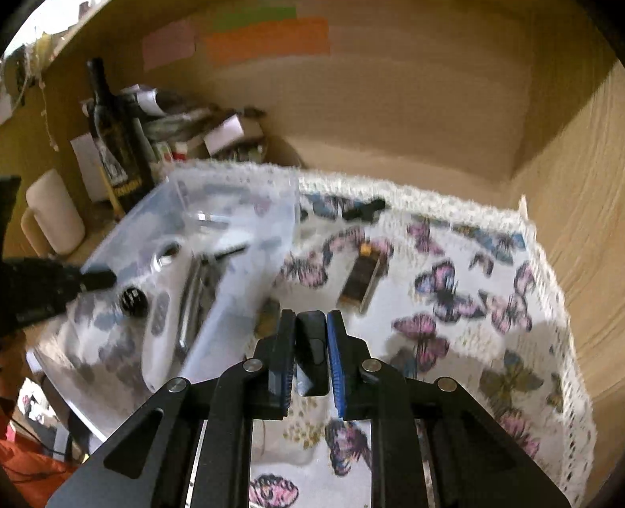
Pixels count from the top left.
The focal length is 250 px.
Q: Please determine whether the dark lighter-like block @ (361, 284) is closer to the camera than the surface at (183, 67). Reply YES or NO.
A: YES
Q: Give the depth of the surface at (345, 434) relative to the camera. Give it in millimetres.
A: 135mm
Q: Would you say the butterfly tablecloth @ (454, 314) sits under 92mm away from the camera? Reply YES or NO.
A: NO
Q: Is the surface at (401, 390) at a shallower depth than the surface at (494, 370)? Reply YES or NO.
A: YES
Q: If you measured from the camera, how much farther would the surface at (435, 107) be than the surface at (280, 458) in millimetres?
A: 157mm
